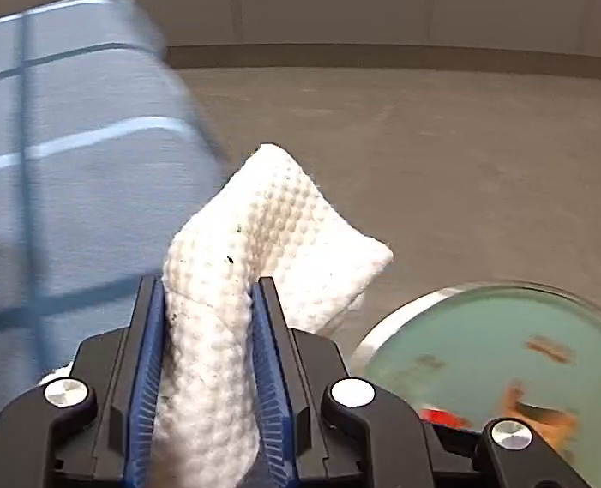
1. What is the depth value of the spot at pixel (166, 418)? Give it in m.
0.103 m
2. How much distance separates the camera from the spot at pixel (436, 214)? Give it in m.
0.905 m
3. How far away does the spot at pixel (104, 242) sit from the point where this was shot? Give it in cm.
21.1 cm
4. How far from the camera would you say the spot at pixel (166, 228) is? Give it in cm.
21.6 cm
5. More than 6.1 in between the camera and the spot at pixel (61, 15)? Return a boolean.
true
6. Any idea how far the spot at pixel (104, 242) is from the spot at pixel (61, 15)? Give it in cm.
26.2 cm
